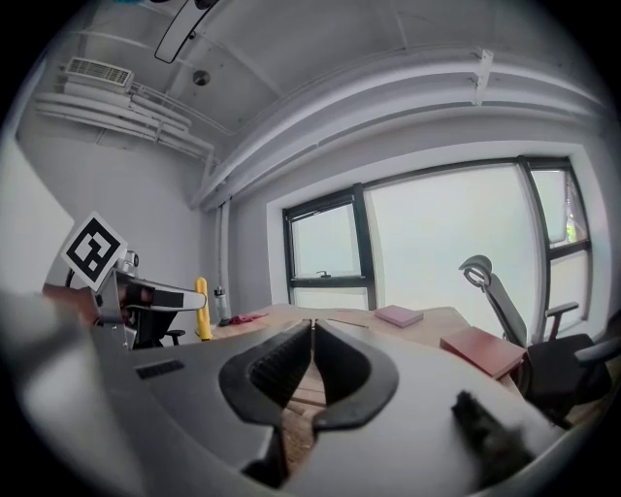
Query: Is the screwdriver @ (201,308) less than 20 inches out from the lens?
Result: Yes.
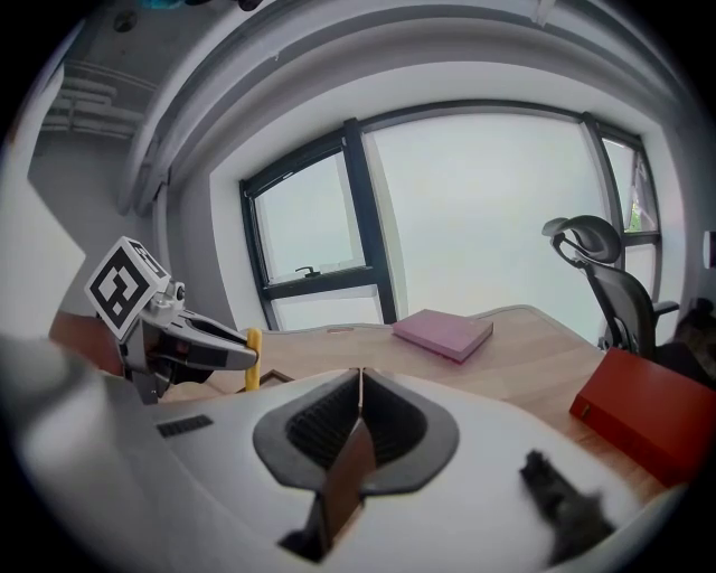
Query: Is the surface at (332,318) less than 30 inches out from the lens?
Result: No.
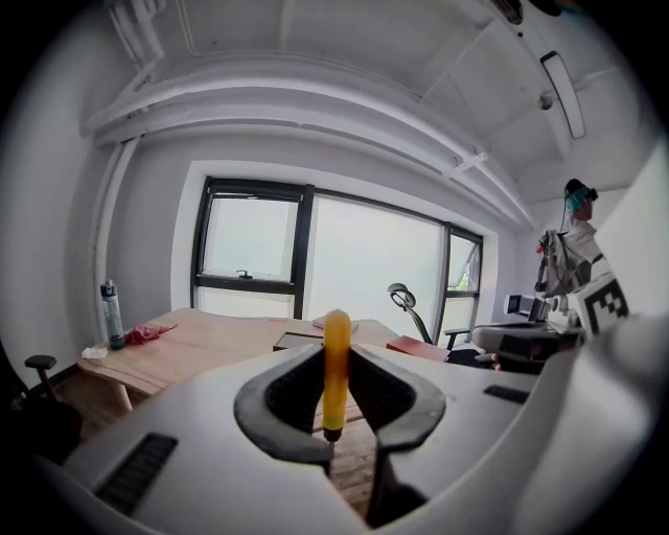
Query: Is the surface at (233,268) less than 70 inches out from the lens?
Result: Yes.
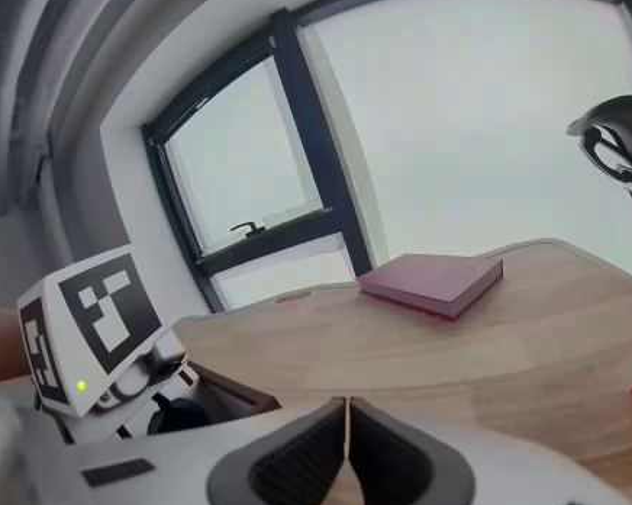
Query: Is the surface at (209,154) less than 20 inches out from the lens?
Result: No.
